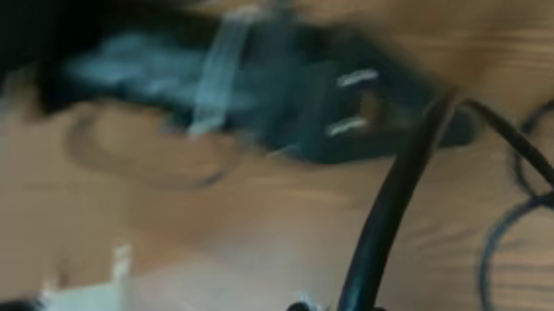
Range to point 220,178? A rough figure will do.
~32 inches

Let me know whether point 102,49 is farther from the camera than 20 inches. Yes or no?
no

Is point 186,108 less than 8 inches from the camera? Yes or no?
no

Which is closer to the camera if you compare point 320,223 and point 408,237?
point 408,237

